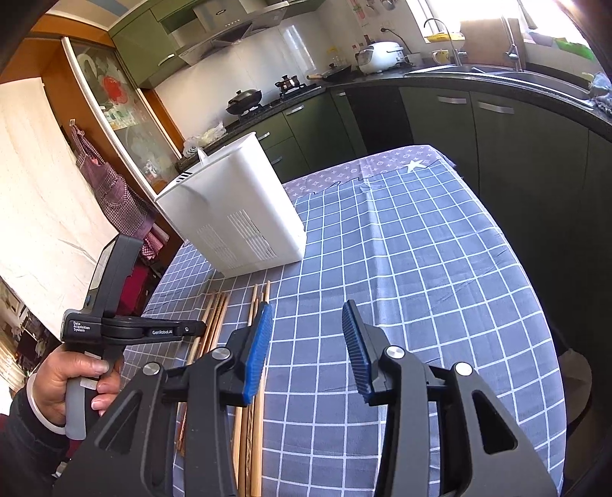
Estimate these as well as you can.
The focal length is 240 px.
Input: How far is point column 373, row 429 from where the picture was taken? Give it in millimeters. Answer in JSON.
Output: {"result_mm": 129}
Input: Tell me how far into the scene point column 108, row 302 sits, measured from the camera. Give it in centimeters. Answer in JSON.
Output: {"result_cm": 14.6}
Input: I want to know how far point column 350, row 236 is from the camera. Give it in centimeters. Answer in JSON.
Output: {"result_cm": 28.9}
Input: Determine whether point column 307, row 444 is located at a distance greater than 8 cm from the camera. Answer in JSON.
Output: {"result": true}
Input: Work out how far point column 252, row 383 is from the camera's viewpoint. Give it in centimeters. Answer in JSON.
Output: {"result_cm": 6.9}
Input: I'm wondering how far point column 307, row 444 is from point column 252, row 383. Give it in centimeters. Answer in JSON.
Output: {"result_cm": 12.7}
